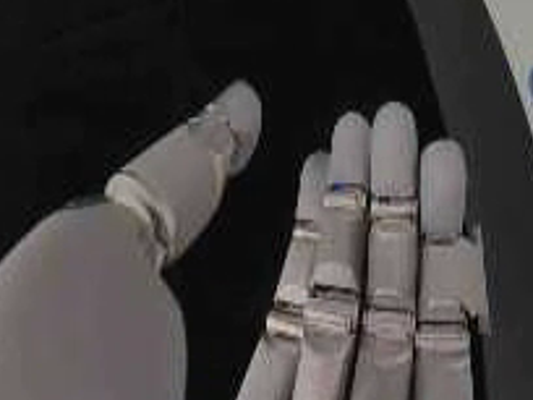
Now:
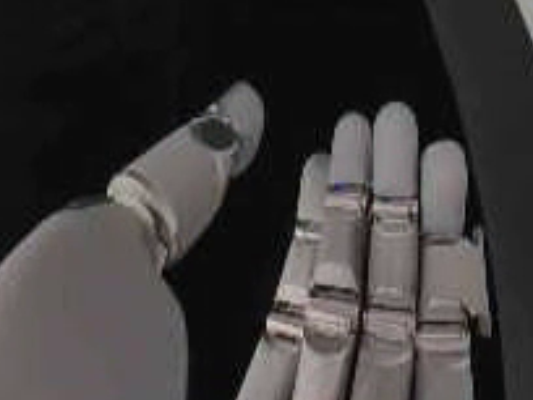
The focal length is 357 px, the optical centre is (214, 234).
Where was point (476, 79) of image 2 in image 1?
[466, 123]
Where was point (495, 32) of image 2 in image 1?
[485, 81]
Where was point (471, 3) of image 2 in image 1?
[464, 51]
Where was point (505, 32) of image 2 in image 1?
[494, 82]
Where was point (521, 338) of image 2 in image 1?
[501, 369]
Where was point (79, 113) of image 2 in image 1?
[83, 129]
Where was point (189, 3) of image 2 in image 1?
[194, 28]
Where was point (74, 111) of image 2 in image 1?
[78, 126]
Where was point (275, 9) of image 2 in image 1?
[277, 39]
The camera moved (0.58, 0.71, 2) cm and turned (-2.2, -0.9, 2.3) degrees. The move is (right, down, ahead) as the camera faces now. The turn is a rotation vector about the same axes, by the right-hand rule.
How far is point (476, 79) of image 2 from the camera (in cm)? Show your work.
Same point in image 1: (466, 123)
Lens distortion: too large to triangulate
Depth ≈ 28.8 cm
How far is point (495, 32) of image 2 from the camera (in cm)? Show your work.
Same point in image 1: (485, 81)
Lens distortion: too large to triangulate
Depth ≈ 24.0 cm
